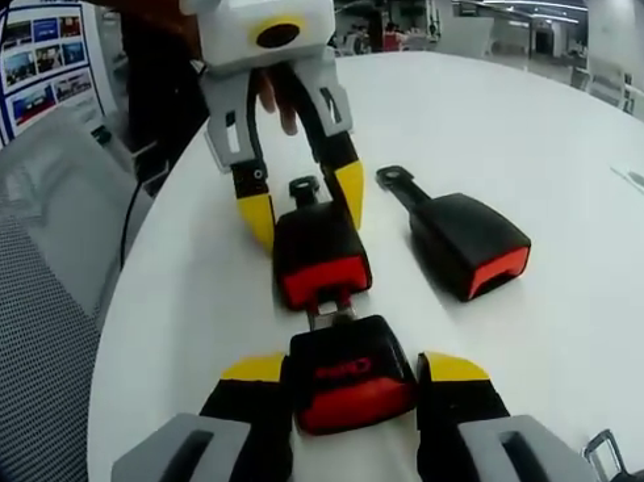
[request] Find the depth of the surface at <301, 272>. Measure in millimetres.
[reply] 143 mm
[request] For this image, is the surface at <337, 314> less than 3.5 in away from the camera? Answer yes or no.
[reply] no
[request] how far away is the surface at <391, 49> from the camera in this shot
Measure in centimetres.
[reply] 372.1 cm
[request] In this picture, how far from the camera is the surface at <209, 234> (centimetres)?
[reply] 23.5 cm
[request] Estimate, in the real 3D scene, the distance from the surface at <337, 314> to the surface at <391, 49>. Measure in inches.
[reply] 194.9 in
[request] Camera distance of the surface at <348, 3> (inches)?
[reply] 158.6 in
